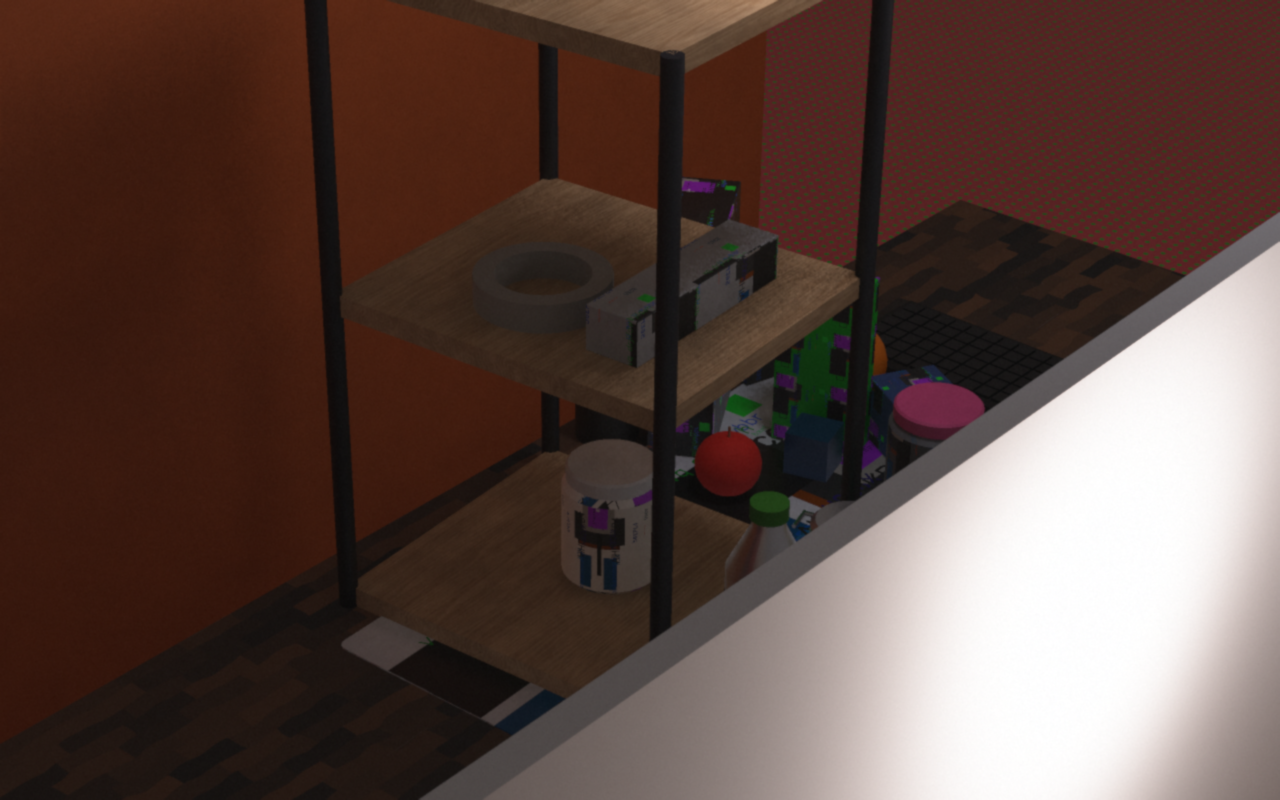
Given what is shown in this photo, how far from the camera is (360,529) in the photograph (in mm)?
2536

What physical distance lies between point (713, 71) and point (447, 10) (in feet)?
3.683

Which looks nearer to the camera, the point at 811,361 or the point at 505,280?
the point at 505,280

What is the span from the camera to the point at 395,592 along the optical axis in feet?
6.480

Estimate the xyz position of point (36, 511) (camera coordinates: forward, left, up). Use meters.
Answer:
(2.169, 0.547, -0.101)

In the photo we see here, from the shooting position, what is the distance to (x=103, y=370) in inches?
85.64

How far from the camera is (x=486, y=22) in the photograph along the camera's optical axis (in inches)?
64.70

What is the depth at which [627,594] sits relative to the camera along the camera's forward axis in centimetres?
197.7

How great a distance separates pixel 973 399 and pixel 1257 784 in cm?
41.7

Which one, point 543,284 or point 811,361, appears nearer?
point 543,284

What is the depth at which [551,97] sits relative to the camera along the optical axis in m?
2.003

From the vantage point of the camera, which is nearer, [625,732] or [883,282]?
[625,732]

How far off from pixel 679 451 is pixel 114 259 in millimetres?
538

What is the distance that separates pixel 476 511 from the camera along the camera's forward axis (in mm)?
2085

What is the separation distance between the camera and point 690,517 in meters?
2.082

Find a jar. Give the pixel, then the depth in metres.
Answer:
[607, 516], 1.932 metres

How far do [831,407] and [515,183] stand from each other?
0.528 metres

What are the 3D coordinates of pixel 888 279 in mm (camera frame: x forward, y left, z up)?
(2527, -262, 127)
